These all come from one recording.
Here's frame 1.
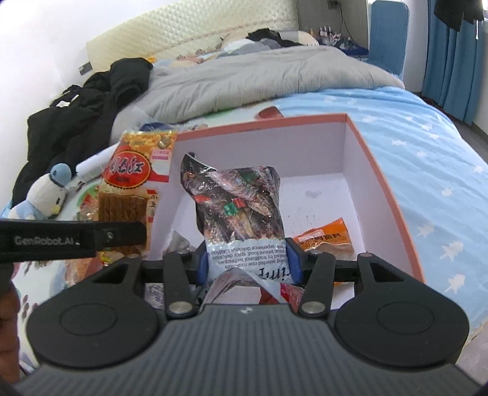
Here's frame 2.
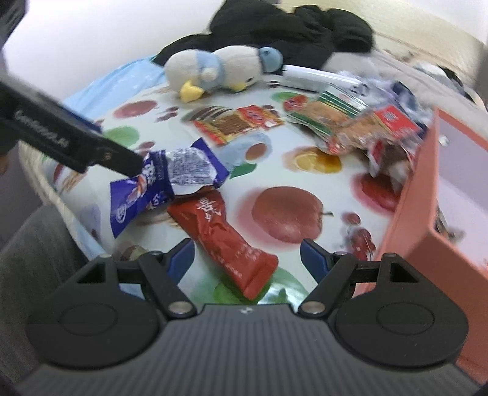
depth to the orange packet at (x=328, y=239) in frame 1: 9.8 in
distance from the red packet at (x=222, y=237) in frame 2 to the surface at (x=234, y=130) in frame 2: 9.3 in
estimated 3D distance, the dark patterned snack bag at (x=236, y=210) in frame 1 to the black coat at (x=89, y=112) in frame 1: 30.8 in
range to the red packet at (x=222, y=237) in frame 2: 7.4 in
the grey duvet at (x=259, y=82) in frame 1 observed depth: 24.7 in
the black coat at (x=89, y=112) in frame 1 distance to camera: 24.2 in
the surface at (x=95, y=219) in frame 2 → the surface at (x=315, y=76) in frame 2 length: 21.3 in
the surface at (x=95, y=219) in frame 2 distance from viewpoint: 9.3 in
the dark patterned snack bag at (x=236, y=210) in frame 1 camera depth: 5.2 in
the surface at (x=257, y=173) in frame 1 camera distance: 6.0 in
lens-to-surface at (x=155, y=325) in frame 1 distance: 1.8 in
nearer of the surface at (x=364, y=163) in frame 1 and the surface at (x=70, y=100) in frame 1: The surface at (x=364, y=163) in frame 1
